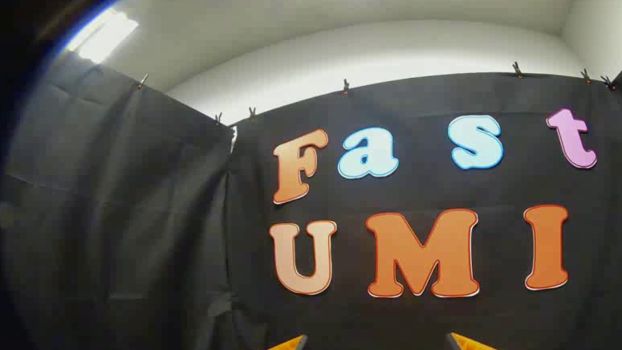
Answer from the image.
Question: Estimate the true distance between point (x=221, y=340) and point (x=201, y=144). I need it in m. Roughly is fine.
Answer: approx. 0.99 m

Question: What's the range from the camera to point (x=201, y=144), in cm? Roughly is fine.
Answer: approx. 120 cm

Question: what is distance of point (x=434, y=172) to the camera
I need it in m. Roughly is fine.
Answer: approx. 0.75 m

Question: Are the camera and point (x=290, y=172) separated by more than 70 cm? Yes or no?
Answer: yes

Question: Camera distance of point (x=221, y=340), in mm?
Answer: approx. 852 mm

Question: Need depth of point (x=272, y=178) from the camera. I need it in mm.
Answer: approx. 1090 mm

